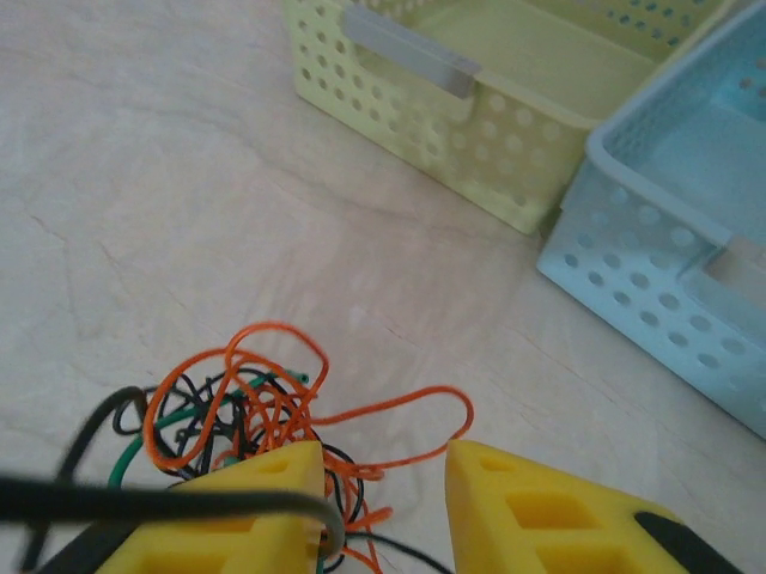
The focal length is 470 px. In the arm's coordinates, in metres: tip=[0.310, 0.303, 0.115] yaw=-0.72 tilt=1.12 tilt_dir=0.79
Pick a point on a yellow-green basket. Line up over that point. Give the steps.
Yellow-green basket: at (485, 92)
Going straight down, the gripper lands at: (349, 547)
Offset right in the image ≈ 0.051 m
Offset up in the image ≈ 0.175 m
Image right, in the arm's axes = (cos(yaw), sin(yaw)) = (cos(-0.72), sin(-0.72)) = (0.752, -0.659)
Image up, in the arm's axes = (-sin(yaw), cos(yaw)) = (0.659, 0.752)
Move = offset right * image right + offset up * image up = 0.051 * (0.752, -0.659) + 0.175 * (0.659, 0.752) = (0.154, 0.098) m
New position = tip + move = (0.310, 0.303) + (0.154, 0.098) = (0.464, 0.401) m
Length of the move = sqrt(0.154^2 + 0.098^2) = 0.183 m
Lined up to begin with (within 0.02 m)? 0.183 >= 0.02, so no
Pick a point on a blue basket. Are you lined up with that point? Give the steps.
Blue basket: at (655, 245)
Going straight down, the gripper lands at: (349, 547)
Offset right in the image ≈ 0.117 m
Offset up in the image ≈ 0.101 m
Image right, in the arm's axes = (cos(yaw), sin(yaw)) = (cos(-0.72), sin(-0.72)) = (0.752, -0.659)
Image up, in the arm's axes = (-sin(yaw), cos(yaw)) = (0.659, 0.752)
Move = offset right * image right + offset up * image up = 0.117 * (0.752, -0.659) + 0.101 * (0.659, 0.752) = (0.155, -0.001) m
New position = tip + move = (0.310, 0.303) + (0.155, -0.001) = (0.465, 0.302) m
Length of the move = sqrt(0.155^2 + (-0.001)^2) = 0.155 m
Lined up (within 0.02 m)? 0.155 >= 0.02, so no
